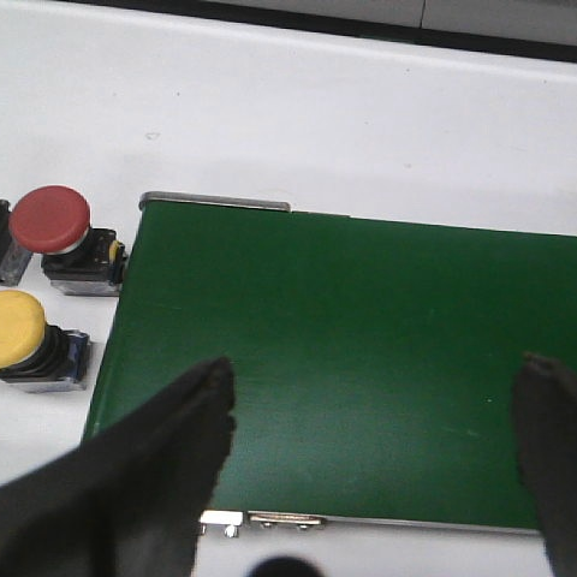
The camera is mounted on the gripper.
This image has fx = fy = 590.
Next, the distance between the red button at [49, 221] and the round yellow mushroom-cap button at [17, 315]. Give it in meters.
0.050 m
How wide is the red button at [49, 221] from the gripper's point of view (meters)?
0.036 m
